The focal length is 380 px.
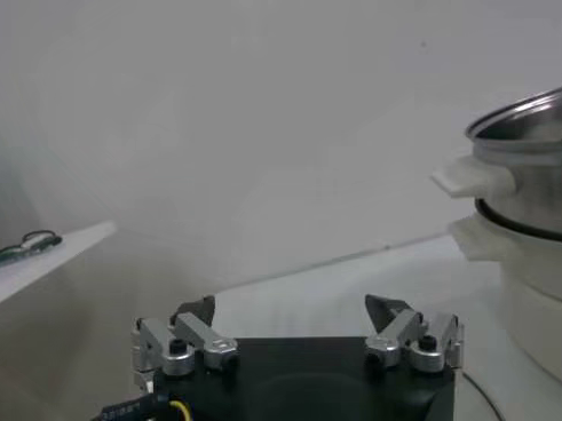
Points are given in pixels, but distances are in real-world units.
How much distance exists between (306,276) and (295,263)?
42mm

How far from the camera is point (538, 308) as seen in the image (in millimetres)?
316

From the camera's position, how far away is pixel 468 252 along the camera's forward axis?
331mm

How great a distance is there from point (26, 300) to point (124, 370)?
0.865ft

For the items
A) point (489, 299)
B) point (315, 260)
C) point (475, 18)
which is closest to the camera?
point (489, 299)

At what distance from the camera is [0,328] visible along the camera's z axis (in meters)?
0.83

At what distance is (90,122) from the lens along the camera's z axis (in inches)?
26.84

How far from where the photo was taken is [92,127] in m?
0.68

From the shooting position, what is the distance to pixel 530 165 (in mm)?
268

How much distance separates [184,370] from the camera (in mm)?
150

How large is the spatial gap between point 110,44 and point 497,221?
0.65 meters

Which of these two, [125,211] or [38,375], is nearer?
[125,211]

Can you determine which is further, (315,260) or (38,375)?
(38,375)

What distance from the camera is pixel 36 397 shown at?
0.88m

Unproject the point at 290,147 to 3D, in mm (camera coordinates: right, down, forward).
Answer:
(16, -111, 664)

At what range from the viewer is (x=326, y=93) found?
0.63 metres

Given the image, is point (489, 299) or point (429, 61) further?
point (429, 61)

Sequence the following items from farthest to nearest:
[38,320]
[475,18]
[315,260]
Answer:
[38,320], [315,260], [475,18]

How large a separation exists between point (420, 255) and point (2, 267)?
25.39 inches

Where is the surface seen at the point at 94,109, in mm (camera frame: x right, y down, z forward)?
(-340, -184, 673)

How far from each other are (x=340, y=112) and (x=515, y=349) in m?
0.42

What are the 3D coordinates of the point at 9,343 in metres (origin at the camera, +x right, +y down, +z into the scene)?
(-0.629, 0.308, 0.843)

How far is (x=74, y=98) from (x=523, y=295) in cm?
73.3
